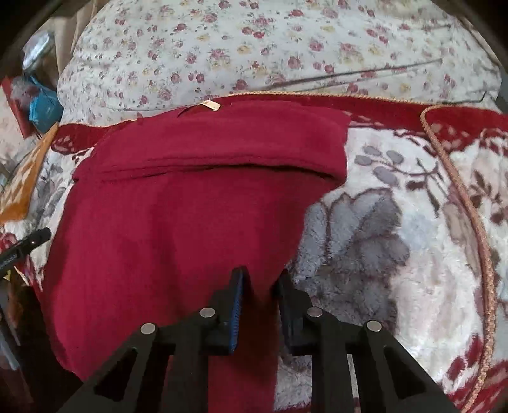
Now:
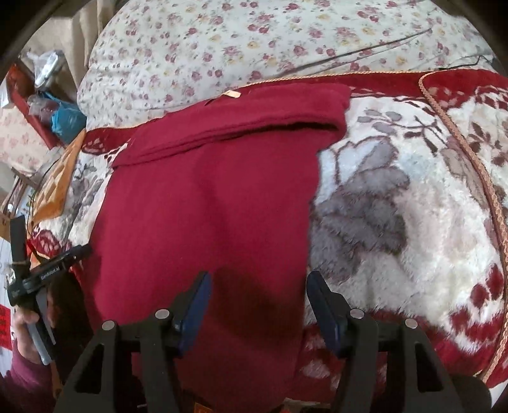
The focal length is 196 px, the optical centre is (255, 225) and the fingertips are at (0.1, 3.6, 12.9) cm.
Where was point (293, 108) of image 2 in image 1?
[282, 144]
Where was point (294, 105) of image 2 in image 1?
[283, 139]
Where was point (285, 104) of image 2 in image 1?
[272, 134]
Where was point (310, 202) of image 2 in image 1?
[290, 279]
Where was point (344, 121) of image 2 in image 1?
[344, 170]
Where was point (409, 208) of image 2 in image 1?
[404, 289]
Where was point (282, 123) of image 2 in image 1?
[267, 163]
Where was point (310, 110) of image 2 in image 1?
[303, 150]
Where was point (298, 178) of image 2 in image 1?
[278, 243]
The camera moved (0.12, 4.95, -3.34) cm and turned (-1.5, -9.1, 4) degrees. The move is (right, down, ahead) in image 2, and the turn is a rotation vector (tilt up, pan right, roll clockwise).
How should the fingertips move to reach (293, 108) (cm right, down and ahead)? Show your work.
In image 1: (282, 144)
Lens distortion: too large to triangulate
Estimated depth ≈ 18.3 cm
Right of the camera ≈ 4.1 cm
Down from the camera ≈ -12.7 cm
From the fingertips = (right, down, depth) − fingertips = (4.1, -12.7, 18.3) − (0.1, 3.6, 12.9) = (4.0, -16.3, 5.4) cm
Between the fingers? no
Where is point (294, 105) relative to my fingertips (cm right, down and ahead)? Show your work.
In image 1: (283, 139)
Lens distortion: too large to triangulate
Estimated depth ≈ 19.2 cm
Right of the camera ≈ 4.5 cm
Down from the camera ≈ -13.8 cm
From the fingertips = (right, down, depth) − fingertips = (4.5, -13.8, 19.2) − (0.1, 3.6, 12.9) = (4.4, -17.4, 6.3) cm
Between the fingers? no
